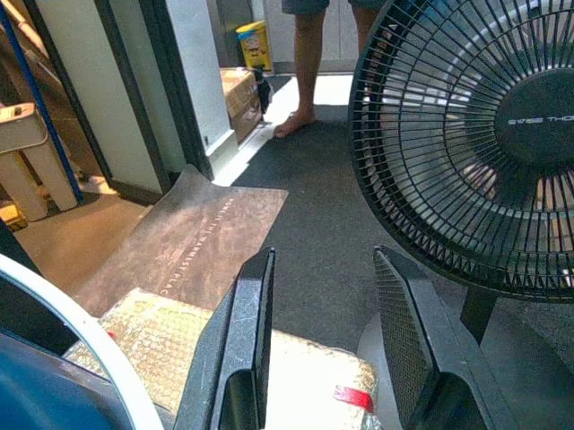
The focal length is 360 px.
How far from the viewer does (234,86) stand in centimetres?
127.9

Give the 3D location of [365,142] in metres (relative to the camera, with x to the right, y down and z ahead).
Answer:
(0.075, -0.060, 0.347)

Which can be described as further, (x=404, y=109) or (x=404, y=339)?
(x=404, y=109)

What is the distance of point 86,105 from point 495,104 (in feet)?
3.384

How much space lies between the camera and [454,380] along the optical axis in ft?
0.214

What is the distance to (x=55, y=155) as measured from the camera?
1.102 metres

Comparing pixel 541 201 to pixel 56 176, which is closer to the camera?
pixel 541 201

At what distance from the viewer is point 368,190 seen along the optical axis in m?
0.357

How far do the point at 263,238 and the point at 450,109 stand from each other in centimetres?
65.7

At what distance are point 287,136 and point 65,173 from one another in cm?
74.9

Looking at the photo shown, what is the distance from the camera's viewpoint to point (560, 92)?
0.921 ft

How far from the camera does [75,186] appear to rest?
3.871ft

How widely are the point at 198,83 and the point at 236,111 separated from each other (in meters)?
0.238

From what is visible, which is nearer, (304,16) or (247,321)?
(247,321)

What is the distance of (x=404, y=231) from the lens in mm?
358

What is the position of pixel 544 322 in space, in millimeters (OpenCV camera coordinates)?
(484, 219, 677)

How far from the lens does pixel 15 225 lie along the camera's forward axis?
3.608ft
